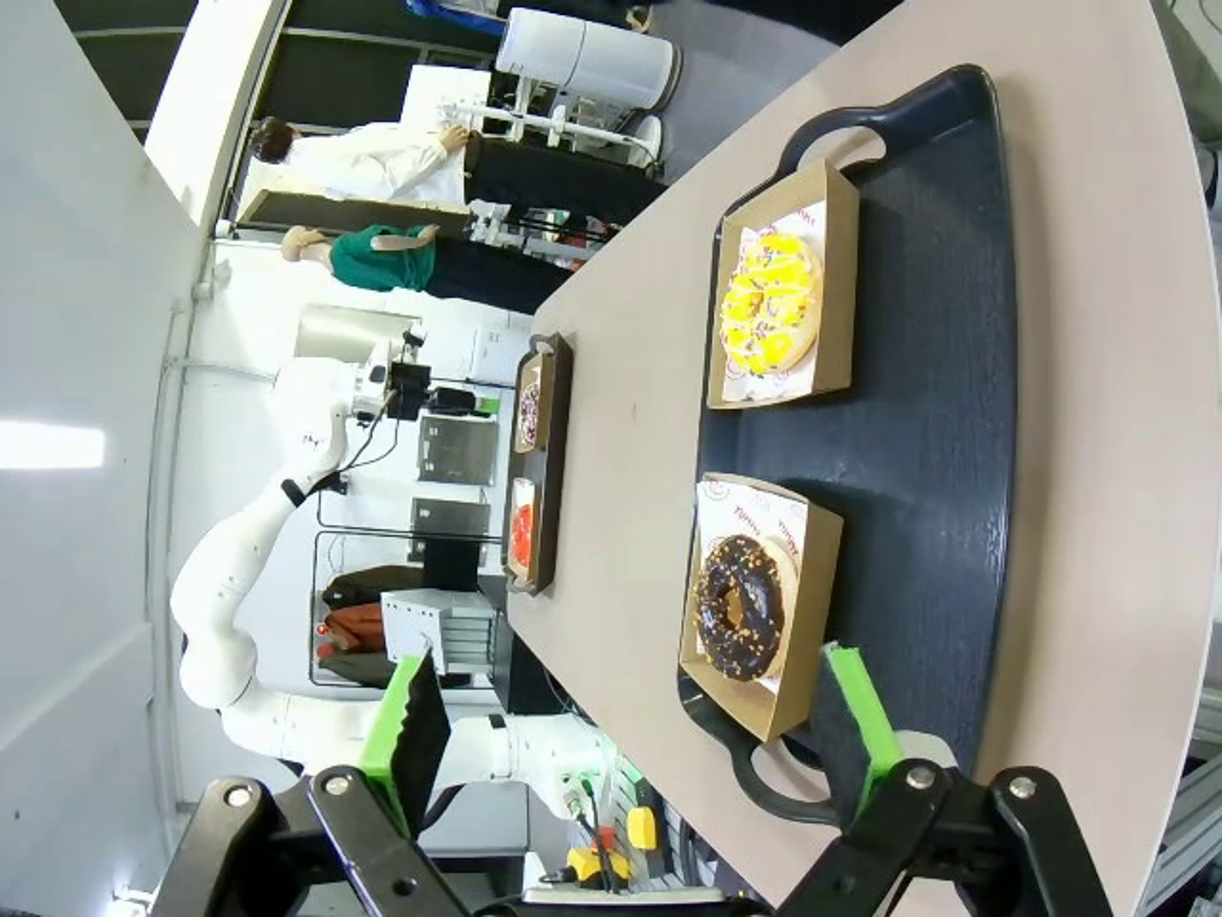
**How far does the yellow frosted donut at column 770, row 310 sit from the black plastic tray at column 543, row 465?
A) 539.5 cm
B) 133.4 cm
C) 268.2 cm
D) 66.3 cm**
D

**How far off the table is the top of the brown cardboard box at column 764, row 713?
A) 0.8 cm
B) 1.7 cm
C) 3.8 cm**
C

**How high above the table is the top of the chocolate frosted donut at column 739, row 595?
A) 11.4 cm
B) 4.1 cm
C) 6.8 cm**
B

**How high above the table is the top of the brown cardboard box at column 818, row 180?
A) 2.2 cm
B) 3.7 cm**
B

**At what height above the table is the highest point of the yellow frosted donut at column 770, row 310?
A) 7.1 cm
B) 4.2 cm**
B

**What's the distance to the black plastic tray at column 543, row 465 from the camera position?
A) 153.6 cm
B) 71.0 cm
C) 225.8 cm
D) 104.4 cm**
D

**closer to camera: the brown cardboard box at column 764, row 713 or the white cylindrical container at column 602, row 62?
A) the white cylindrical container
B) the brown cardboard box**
B

